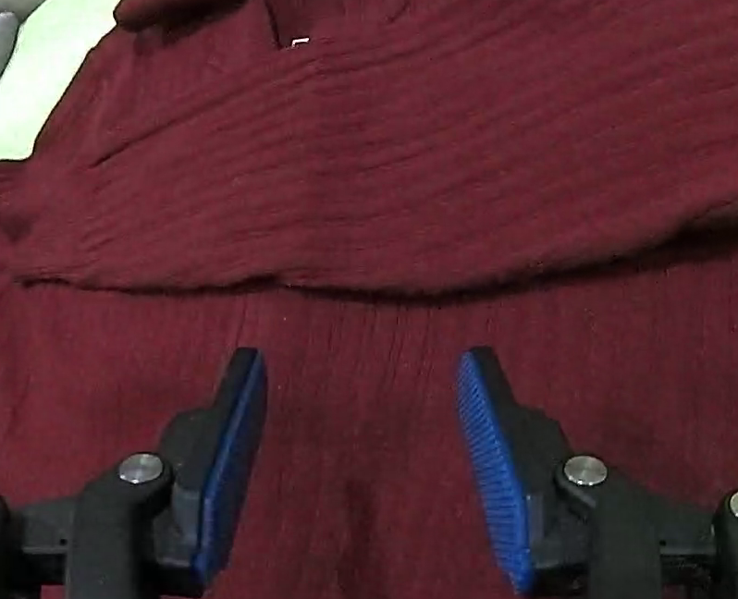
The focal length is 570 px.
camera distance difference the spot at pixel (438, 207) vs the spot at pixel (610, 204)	3.7 centimeters
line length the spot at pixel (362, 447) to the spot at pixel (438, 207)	8.8 centimeters
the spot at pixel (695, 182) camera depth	14.5 centimeters
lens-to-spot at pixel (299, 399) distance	20.8 centimeters
